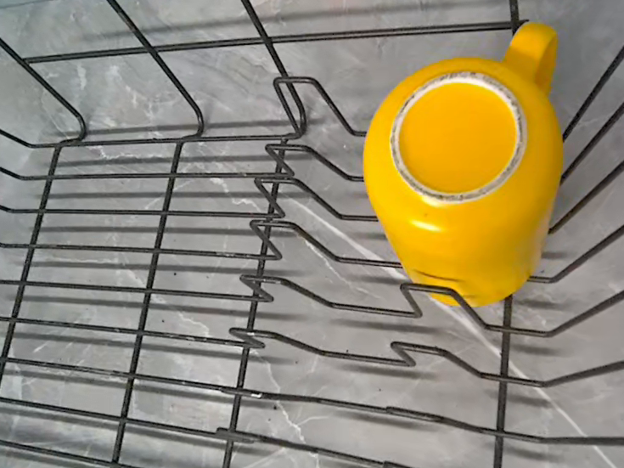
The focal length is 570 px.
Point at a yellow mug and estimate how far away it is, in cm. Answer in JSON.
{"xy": [464, 146], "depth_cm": 21.8}
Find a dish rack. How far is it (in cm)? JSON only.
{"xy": [114, 355], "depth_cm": 38.9}
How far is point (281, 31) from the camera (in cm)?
42.1
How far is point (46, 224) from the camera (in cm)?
44.0
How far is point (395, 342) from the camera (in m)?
0.327
